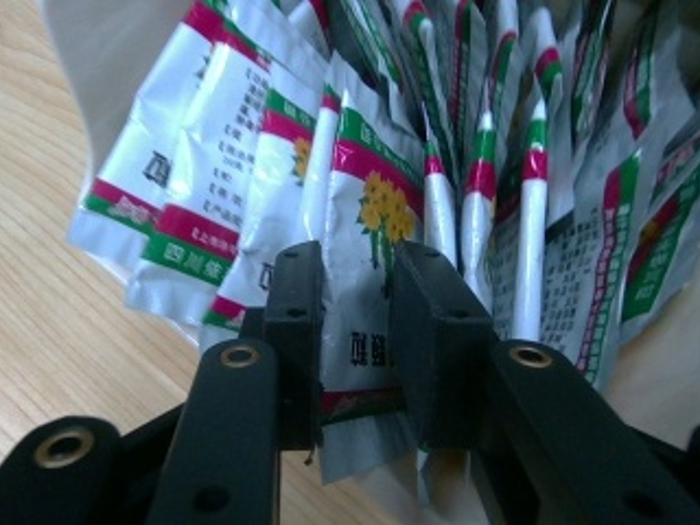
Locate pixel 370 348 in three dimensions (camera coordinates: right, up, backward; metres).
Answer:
(0.004, -0.017, -0.091)

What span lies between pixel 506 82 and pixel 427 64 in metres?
0.02

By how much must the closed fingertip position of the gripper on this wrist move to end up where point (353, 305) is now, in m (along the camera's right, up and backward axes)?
(0.001, 0.001, 0.024)

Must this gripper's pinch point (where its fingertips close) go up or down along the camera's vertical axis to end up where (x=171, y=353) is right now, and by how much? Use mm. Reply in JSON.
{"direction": "down", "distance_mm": 23}

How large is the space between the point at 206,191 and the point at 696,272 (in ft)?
0.34

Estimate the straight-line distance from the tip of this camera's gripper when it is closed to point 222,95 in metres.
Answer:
0.06

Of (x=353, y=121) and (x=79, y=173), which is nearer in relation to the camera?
(x=353, y=121)

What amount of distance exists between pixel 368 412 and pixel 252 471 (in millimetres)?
45

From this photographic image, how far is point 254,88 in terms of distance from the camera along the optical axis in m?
0.12

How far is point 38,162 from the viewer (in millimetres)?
194

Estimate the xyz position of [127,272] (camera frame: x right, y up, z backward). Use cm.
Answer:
(-5.1, -0.2, -10.5)

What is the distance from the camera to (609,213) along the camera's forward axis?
0.325 ft

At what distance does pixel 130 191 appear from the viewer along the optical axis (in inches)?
4.16

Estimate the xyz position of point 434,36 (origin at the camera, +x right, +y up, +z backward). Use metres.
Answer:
(0.020, 0.055, -0.118)

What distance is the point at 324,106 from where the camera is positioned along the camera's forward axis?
0.11 meters

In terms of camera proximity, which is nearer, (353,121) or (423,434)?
(423,434)

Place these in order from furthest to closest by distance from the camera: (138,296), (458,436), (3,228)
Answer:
(3,228) > (138,296) > (458,436)

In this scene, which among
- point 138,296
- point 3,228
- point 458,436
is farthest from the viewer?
point 3,228

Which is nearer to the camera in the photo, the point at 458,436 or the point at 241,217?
the point at 458,436

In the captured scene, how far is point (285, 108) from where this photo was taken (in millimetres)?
120

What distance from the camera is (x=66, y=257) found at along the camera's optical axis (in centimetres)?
17.3

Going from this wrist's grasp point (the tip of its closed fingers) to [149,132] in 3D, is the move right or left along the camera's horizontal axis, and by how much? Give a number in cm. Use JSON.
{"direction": "left", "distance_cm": 4.7}

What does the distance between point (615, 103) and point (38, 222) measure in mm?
201

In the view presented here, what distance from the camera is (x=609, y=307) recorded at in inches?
3.74

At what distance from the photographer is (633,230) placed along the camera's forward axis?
9.4cm

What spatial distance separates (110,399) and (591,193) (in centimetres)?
14.9
